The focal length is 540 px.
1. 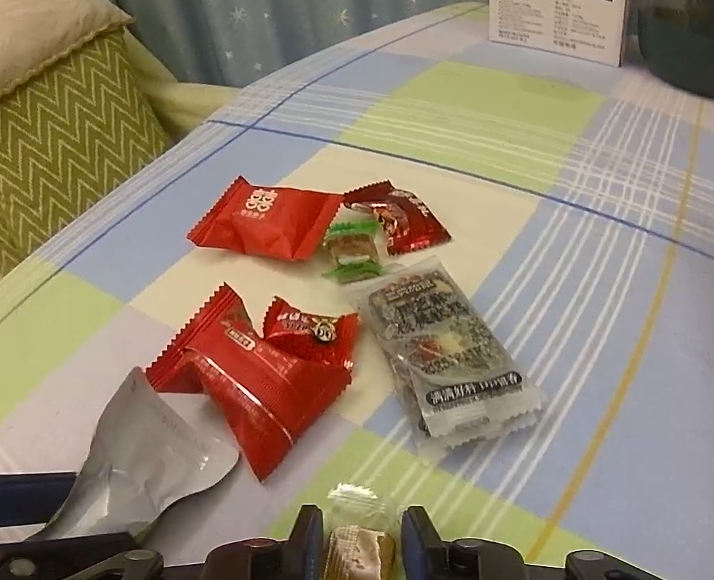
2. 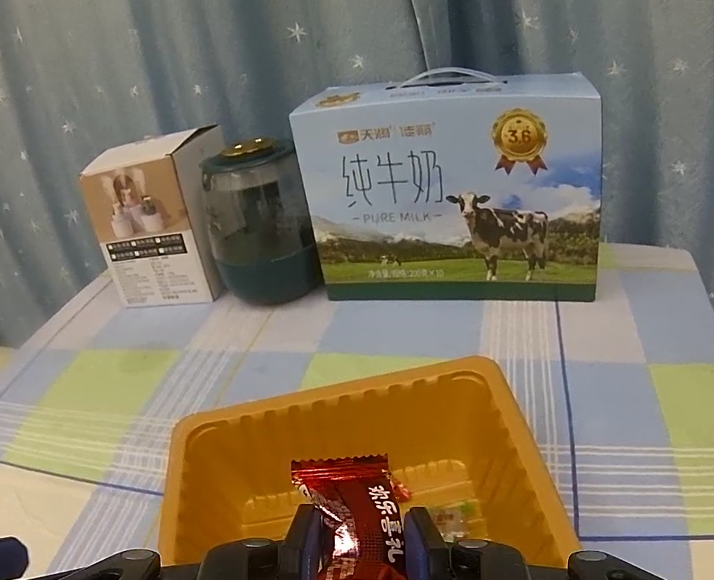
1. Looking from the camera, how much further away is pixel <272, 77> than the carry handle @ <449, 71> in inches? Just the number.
10.2
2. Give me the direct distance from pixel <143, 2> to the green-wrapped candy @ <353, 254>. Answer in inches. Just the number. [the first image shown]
45.7
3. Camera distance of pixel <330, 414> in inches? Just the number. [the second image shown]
13.4
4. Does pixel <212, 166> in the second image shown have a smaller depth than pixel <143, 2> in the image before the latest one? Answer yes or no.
yes
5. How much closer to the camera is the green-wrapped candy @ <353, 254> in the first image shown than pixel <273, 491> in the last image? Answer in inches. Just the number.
4.2
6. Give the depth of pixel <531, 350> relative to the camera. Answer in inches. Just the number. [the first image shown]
8.3
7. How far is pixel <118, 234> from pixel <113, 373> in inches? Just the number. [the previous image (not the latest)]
4.7
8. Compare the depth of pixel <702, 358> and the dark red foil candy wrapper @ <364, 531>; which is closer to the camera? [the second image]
dark red foil candy wrapper @ <364, 531>
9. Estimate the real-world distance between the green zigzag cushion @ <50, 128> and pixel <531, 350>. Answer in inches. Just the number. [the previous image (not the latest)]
37.2
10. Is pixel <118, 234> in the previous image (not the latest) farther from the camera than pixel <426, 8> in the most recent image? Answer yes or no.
no
